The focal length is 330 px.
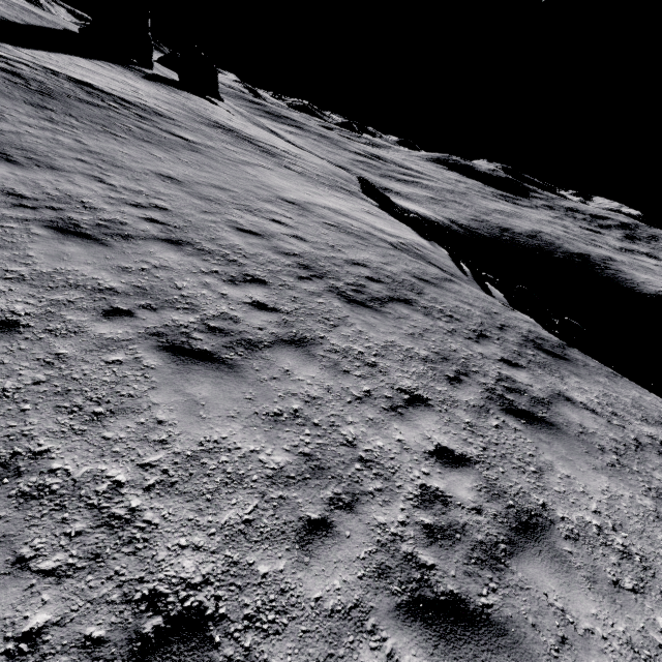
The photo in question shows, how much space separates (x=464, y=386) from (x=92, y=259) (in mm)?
7198

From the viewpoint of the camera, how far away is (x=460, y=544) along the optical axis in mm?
3602

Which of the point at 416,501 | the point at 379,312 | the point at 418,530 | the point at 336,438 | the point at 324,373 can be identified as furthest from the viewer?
the point at 379,312

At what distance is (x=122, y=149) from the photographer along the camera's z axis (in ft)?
39.5

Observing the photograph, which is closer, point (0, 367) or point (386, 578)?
point (386, 578)

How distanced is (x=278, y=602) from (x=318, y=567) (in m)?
0.44

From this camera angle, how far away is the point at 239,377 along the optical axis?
4.64 m

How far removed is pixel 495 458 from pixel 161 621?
4.45m

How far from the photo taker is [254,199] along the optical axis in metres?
12.7

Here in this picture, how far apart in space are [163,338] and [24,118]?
12.3 meters

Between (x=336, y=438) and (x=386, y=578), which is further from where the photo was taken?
(x=336, y=438)

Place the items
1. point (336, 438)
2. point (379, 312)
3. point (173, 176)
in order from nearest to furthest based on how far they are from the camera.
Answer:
point (336, 438)
point (379, 312)
point (173, 176)

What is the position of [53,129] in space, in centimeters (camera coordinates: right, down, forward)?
(-931, -675, 1110)

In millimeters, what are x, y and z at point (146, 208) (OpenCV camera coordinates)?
(-4798, -3185, 8602)

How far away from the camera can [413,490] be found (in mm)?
3984

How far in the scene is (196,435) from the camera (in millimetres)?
3686

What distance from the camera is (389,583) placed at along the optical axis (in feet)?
10.0

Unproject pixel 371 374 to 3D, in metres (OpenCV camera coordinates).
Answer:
(0.70, 0.75, 5.66)

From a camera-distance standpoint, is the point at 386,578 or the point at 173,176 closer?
the point at 386,578

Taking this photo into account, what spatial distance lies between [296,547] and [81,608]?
1614 millimetres

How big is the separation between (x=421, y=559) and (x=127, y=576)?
2.63m

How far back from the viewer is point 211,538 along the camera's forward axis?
2.92m

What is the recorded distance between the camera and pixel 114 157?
35.8ft
